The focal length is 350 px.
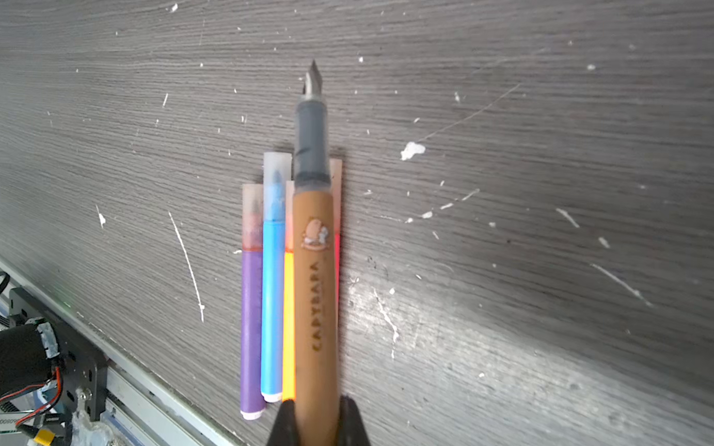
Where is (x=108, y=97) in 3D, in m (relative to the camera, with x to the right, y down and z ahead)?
(-0.210, -0.099, 0.272)

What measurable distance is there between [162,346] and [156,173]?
127 millimetres

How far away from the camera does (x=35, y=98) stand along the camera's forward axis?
1.096ft

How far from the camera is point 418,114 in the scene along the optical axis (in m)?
0.16

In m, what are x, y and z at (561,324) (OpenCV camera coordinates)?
(0.077, 0.036, 0.142)

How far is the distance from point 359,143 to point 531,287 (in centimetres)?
9.5

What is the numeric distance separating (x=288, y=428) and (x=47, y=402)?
1.258 ft

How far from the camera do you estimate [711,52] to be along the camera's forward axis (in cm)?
11.8

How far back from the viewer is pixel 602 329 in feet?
0.45

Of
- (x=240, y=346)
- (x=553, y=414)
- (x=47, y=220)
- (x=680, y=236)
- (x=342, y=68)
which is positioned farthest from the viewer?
(x=47, y=220)

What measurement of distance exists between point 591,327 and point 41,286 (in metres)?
0.50

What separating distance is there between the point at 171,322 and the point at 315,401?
0.736 feet

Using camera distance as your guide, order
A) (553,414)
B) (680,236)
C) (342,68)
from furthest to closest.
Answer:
1. (342,68)
2. (553,414)
3. (680,236)

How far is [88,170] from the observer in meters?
0.30

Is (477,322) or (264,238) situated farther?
(264,238)

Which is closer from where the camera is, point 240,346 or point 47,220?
point 240,346

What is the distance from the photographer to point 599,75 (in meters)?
0.13

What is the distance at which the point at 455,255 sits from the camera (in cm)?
15.7

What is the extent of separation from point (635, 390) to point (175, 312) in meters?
0.26

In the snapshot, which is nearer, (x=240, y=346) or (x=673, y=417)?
(x=673, y=417)

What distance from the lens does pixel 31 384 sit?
30.1 centimetres

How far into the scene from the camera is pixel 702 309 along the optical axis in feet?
0.41

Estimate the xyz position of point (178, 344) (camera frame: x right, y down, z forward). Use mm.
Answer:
(-136, 86, 253)
